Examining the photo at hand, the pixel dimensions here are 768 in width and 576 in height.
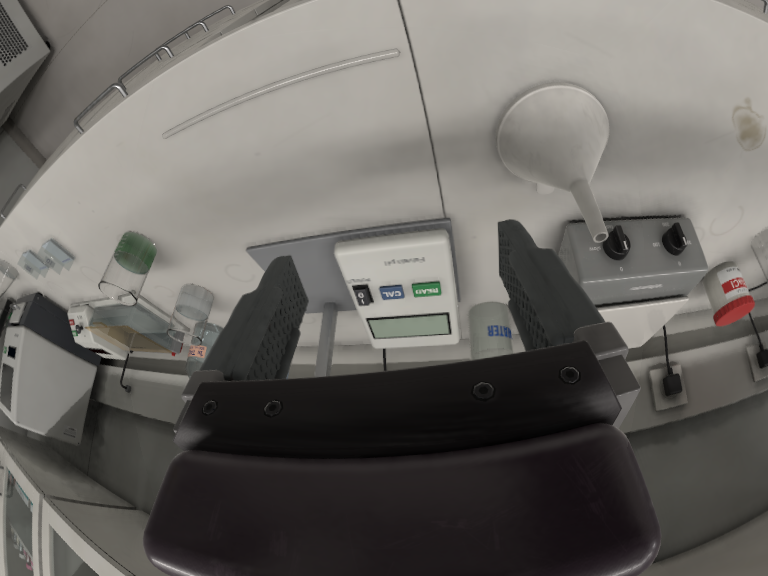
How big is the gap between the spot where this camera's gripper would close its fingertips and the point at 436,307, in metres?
0.30

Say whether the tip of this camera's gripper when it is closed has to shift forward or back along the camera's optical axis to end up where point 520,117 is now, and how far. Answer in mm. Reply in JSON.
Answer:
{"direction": "forward", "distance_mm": 83}

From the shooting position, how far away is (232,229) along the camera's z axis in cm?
40.7

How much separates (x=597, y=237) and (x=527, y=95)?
129mm

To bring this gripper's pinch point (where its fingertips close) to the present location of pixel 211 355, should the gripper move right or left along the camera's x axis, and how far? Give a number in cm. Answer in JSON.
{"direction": "left", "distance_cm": 6.3}

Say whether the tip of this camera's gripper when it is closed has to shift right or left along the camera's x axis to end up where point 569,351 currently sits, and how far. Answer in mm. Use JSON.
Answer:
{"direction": "right", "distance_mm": 33}

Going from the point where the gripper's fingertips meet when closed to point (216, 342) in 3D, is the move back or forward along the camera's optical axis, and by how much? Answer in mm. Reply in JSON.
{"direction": "back", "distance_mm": 48}

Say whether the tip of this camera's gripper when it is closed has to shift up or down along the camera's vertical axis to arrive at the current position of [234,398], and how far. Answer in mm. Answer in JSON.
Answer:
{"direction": "down", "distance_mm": 37}

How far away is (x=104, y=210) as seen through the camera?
1.190ft

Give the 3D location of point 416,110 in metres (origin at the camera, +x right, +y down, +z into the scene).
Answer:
(0.028, -0.153, 0.258)

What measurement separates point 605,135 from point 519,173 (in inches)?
3.70

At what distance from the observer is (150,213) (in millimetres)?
375

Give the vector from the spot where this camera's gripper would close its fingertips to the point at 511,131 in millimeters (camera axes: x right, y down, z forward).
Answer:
(104, -123, 97)

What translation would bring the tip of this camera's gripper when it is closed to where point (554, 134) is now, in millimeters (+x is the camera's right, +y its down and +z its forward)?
(130, -111, 69)

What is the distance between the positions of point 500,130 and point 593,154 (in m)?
0.09

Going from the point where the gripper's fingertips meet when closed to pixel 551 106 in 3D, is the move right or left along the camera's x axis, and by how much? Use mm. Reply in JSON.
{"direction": "right", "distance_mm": 130}

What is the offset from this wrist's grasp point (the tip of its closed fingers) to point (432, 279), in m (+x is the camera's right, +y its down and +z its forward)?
(0.054, 0.001, 0.253)

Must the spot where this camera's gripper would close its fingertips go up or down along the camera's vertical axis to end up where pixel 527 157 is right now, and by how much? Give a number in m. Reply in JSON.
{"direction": "up", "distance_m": 0.100}

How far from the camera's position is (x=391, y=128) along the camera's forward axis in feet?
0.91

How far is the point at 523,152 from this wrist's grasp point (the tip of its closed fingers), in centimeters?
18.3
